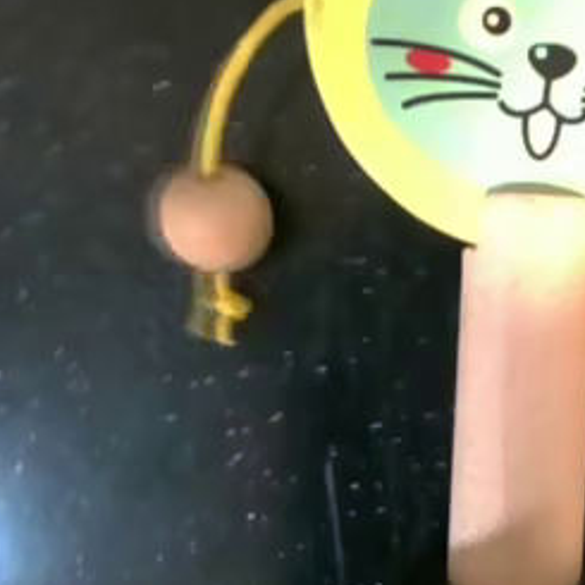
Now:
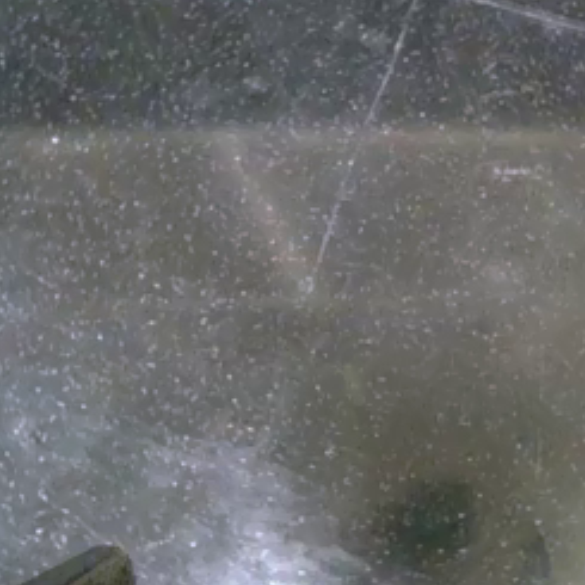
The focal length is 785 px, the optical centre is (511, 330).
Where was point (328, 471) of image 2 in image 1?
out of view
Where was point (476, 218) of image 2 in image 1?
out of view
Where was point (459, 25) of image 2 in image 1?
out of view
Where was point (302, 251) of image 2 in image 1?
out of view
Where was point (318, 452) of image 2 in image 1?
out of view
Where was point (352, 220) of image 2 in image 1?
out of view
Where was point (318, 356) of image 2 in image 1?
out of view
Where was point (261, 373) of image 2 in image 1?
out of view
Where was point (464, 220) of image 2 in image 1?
out of view
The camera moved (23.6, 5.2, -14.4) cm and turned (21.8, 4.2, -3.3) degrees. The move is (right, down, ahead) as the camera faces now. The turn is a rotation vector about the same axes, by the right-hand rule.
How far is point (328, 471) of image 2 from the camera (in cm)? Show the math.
Match in image 1: out of view, so can't triangulate
Depth ≈ 24.2 cm
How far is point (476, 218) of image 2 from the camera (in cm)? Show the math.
Match in image 1: out of view, so can't triangulate
Depth ≈ 26.8 cm
